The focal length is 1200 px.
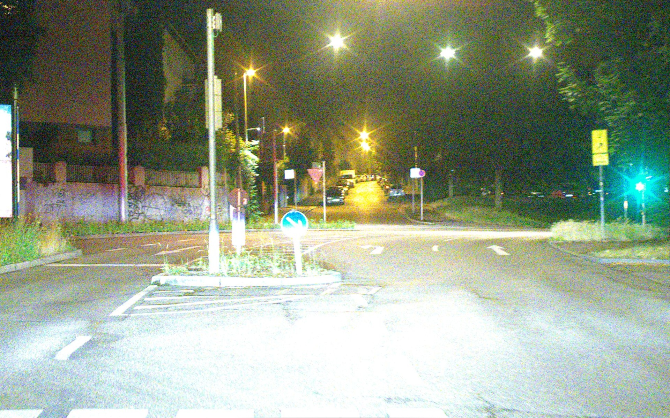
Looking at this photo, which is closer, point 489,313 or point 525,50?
point 489,313

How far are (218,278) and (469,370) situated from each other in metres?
8.88

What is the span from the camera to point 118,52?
172 ft

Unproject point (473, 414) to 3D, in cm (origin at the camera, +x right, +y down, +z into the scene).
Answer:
(96, 141, 810)

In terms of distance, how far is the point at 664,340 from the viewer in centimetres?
1199

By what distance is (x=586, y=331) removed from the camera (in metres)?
12.6

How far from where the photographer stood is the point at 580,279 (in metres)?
19.8

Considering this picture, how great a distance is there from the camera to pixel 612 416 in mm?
8080

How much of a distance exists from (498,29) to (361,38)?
25.7 metres

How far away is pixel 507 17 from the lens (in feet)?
252

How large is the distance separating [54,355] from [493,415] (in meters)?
4.39

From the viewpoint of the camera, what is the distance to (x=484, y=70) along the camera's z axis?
242ft

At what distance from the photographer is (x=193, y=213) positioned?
167 feet

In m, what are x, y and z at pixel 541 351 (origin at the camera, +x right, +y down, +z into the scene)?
(1.96, 1.37, 11.21)

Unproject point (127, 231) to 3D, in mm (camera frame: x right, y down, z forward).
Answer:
(-6811, 880, 39626)

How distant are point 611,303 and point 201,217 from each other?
36660 millimetres

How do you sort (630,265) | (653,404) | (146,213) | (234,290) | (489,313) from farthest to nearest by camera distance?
(146,213), (630,265), (234,290), (489,313), (653,404)

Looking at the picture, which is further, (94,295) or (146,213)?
(146,213)

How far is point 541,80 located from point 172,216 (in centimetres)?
3015

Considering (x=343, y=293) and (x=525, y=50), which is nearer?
(x=343, y=293)

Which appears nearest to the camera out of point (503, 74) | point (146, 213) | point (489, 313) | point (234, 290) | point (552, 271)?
point (489, 313)

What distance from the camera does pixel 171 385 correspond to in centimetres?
915

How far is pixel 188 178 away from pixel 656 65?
3028 cm
